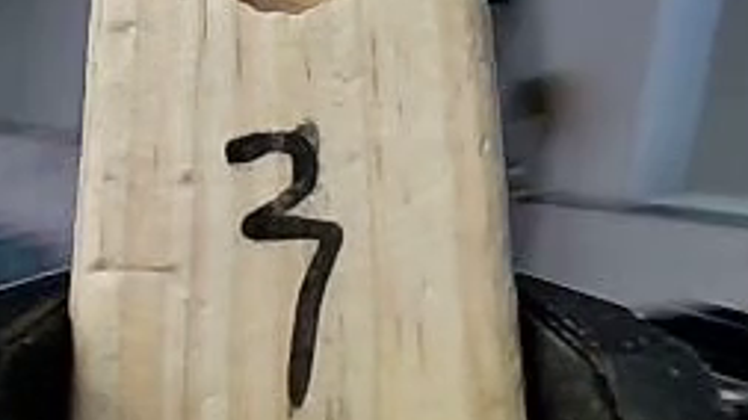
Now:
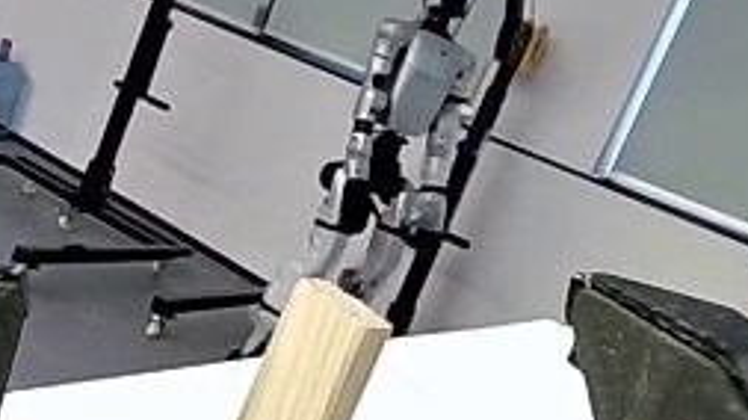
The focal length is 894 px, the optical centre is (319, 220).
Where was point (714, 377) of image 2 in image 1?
on the gripper
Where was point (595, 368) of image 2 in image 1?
on the gripper
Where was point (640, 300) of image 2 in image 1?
on the gripper
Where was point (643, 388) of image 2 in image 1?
on the gripper
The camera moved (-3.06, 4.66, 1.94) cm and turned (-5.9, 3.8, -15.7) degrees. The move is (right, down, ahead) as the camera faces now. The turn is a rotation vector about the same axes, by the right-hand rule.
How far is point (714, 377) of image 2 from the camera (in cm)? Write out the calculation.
Same point in image 1: it moves with the camera, so can't triangulate
Depth: about 7.0 cm
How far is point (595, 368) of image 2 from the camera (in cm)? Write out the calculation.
Same point in image 1: it moves with the camera, so can't triangulate
Depth: about 9.5 cm
